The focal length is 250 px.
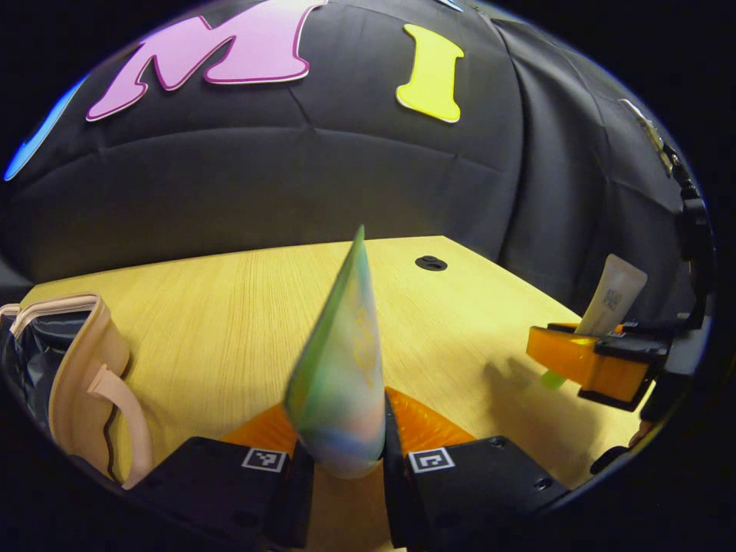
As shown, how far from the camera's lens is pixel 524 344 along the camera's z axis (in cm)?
23.5

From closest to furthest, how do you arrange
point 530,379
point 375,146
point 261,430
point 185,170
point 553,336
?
point 261,430
point 553,336
point 530,379
point 185,170
point 375,146

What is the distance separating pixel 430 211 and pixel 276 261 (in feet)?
1.106

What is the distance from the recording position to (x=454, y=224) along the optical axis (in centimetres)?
54.8

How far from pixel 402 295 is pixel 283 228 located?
244mm

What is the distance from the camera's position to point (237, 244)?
1.248ft

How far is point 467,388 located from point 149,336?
1.082ft

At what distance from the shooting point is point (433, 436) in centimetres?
8.0

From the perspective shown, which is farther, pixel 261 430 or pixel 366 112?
pixel 366 112

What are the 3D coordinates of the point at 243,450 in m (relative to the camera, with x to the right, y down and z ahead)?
(-0.044, 0.073, 0.059)

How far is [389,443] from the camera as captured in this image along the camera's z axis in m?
0.078

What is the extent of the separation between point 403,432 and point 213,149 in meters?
0.410

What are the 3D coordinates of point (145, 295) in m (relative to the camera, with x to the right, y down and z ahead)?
(-0.314, 0.030, 0.240)

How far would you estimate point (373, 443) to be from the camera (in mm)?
72

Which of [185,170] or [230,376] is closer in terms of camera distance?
[230,376]

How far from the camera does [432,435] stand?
0.269ft

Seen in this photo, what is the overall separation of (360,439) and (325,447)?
13mm

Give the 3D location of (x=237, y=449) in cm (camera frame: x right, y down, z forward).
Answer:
(-4.7, 7.3, 5.9)

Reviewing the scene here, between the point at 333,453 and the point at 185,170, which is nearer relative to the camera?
the point at 333,453

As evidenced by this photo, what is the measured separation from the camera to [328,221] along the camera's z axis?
42.4cm

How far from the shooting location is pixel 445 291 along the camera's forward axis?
33.4cm

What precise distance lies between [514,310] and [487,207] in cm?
37.8

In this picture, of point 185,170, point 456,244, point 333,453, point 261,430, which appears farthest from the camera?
point 456,244
